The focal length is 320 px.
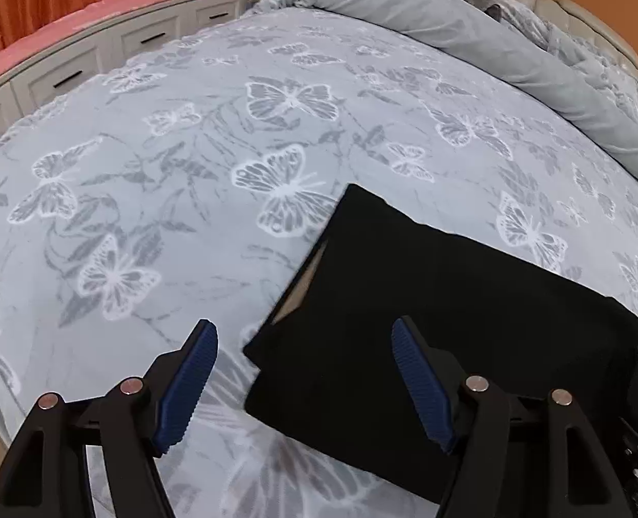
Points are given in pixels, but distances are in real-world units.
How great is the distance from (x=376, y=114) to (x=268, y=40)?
336 millimetres

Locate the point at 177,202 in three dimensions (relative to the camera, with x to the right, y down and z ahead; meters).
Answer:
(-0.122, -0.048, 0.250)

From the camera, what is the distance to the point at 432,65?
0.597m

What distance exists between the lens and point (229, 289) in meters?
0.214

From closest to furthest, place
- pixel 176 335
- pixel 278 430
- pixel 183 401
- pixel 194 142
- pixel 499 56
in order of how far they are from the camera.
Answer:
1. pixel 183 401
2. pixel 278 430
3. pixel 176 335
4. pixel 194 142
5. pixel 499 56

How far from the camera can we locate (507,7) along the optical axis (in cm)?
80.6

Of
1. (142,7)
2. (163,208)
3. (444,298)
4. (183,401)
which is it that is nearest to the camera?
(183,401)

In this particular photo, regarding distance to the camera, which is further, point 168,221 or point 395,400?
point 168,221

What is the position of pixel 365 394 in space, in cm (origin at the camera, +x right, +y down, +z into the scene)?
(2.8, 8.0, 17.2)

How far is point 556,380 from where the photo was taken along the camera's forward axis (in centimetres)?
19.0

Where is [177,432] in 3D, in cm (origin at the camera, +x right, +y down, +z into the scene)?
(-3.7, 4.7, 6.9)

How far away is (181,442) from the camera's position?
5.91 inches

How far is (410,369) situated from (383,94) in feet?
1.458

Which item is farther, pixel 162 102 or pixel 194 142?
pixel 162 102

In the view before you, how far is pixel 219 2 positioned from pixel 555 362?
1970mm

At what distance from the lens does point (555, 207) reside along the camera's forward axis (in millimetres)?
346

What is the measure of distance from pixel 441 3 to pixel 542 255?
2.854ft

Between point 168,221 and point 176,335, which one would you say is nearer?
point 176,335

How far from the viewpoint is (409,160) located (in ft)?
1.104

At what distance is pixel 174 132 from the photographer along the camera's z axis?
11.93 inches

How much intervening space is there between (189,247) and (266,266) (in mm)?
62

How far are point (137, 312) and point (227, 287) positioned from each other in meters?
0.068

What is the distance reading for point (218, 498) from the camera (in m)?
0.134
